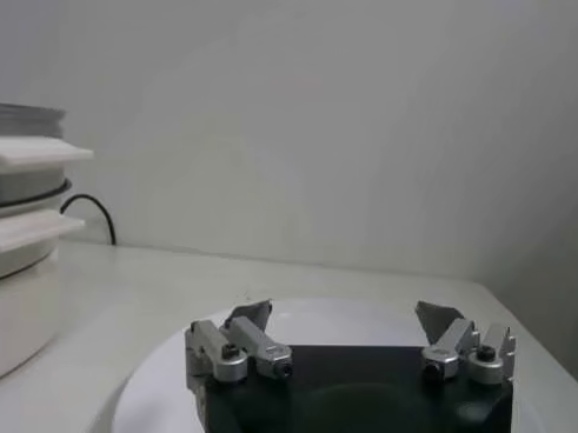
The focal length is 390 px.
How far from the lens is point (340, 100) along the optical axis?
58.8 cm

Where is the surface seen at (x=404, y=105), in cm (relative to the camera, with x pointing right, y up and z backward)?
(17.8, 17.1, -57.8)

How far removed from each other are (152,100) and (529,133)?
591mm

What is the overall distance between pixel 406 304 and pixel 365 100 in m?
0.310

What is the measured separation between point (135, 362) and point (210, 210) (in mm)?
319

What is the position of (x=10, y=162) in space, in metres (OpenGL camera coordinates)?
(-0.182, 0.035, -0.271)

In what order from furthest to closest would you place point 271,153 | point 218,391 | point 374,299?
1. point 271,153
2. point 374,299
3. point 218,391

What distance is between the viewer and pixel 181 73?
608 millimetres

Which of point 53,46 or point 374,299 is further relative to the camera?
point 53,46

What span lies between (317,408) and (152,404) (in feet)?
0.709

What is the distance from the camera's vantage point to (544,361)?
0.399 metres

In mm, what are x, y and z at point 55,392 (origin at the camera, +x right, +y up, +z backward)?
(-188, -143, -330)

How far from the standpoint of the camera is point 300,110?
598 mm

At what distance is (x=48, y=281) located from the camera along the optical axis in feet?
1.231

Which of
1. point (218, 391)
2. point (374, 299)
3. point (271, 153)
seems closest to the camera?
point (218, 391)

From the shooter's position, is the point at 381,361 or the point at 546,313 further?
the point at 546,313

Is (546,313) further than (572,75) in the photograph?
Yes

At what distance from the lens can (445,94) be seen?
0.567 meters

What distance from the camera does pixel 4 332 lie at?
1.088ft

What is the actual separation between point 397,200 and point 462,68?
0.222 metres

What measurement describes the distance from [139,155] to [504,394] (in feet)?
2.060

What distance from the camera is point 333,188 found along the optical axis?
0.622 m

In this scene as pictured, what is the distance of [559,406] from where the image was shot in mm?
329
